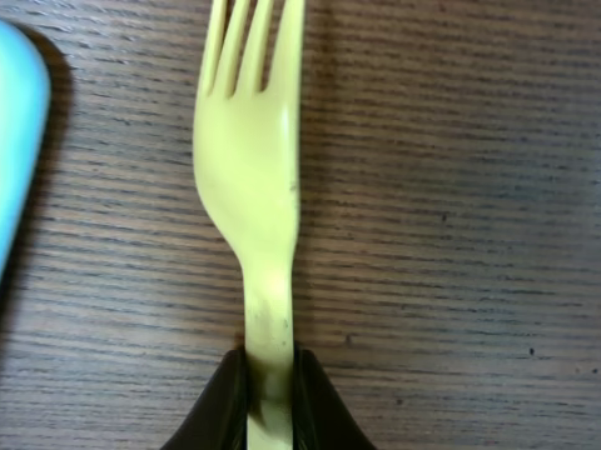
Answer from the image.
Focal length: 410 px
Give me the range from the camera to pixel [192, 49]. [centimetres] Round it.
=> 8
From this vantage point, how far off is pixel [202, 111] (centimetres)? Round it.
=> 8
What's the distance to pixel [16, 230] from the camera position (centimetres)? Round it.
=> 9
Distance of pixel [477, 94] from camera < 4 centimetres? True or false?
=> False.
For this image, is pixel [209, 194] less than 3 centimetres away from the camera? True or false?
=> False.
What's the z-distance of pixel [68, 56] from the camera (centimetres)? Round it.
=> 8
